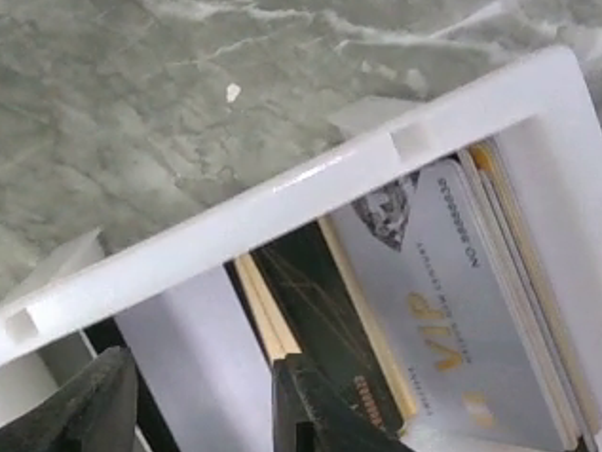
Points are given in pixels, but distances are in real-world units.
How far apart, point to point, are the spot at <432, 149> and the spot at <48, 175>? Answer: approx. 4.9 in
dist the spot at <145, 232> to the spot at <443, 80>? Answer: approx. 3.9 in
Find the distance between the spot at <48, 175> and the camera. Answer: approx. 8.8 in
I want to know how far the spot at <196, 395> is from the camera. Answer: approx. 8.9 in
